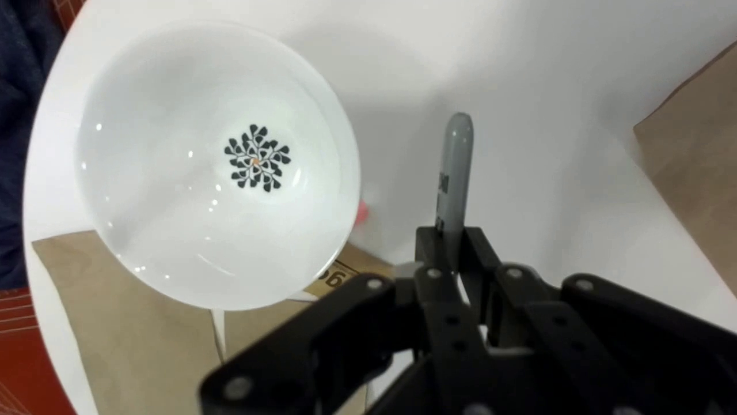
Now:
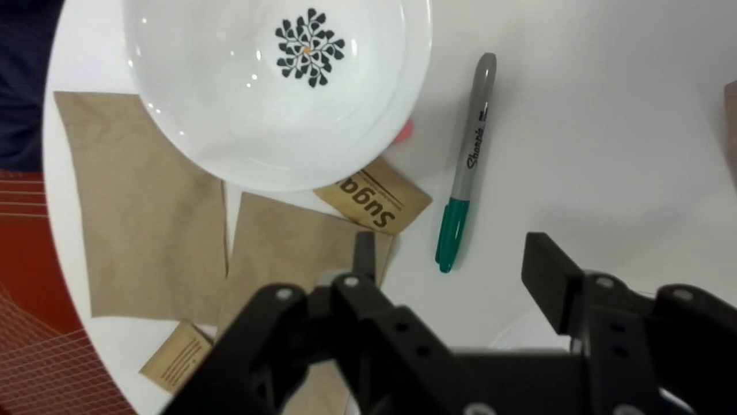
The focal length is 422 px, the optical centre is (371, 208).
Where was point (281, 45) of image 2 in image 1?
[232, 161]
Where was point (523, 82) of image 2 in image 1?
hidden
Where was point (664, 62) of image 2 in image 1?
[577, 113]
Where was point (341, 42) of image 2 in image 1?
[285, 149]
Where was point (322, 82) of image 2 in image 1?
[276, 185]
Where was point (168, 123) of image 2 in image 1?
[139, 266]
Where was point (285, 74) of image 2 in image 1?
[241, 185]
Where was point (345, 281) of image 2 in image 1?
on the gripper
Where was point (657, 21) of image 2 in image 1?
[562, 79]
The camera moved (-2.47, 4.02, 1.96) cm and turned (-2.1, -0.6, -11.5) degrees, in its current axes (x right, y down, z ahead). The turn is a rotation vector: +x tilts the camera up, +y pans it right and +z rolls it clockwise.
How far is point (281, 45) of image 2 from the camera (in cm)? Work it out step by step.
Same point in image 1: (232, 161)
Lens distortion: small
Corrected for the turn = (232, 161) rotated by (2.1, 0.6, 11.5) degrees = (250, 119)
Disparity in y = 119 - 45 = 74 px
Pixels from centre = 119 - 208 = -89 px
Depth = (focal length × move down - pixels from centre × move ahead) / disparity = (422 × 4.02 - (-89) × 1.96) / 74 = (1696.44 - (-174.44)) / 74 = 1870.88 / 74 = 25.3 cm
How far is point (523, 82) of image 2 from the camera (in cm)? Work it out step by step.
Same point in image 1: hidden, so can't triangulate
Depth ≈ 24.8 cm
